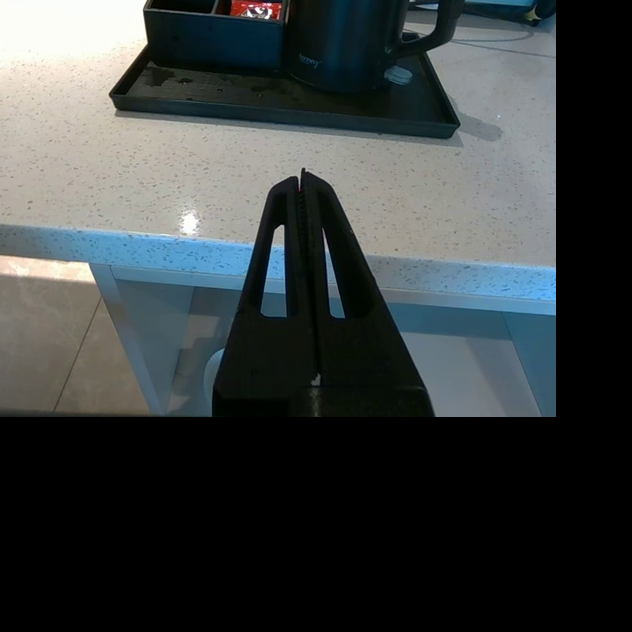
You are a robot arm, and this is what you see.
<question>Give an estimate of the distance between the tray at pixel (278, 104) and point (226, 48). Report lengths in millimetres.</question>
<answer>Roughly 107 millimetres</answer>
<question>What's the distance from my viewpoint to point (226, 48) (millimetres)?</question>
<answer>Roughly 460 millimetres</answer>
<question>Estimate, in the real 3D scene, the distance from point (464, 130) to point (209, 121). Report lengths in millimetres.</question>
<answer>Roughly 252 millimetres</answer>
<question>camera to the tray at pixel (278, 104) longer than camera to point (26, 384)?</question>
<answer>No</answer>
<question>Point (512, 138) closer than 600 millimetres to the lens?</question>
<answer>Yes</answer>
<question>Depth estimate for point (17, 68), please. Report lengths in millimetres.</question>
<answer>Roughly 436 millimetres</answer>
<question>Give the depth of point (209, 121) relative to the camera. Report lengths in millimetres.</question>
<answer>Roughly 390 millimetres</answer>
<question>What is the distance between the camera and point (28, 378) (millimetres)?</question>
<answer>Roughly 1013 millimetres</answer>
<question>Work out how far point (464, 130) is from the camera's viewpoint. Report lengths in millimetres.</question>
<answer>Roughly 406 millimetres</answer>
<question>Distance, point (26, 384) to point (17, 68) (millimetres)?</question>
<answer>Roughly 896 millimetres</answer>
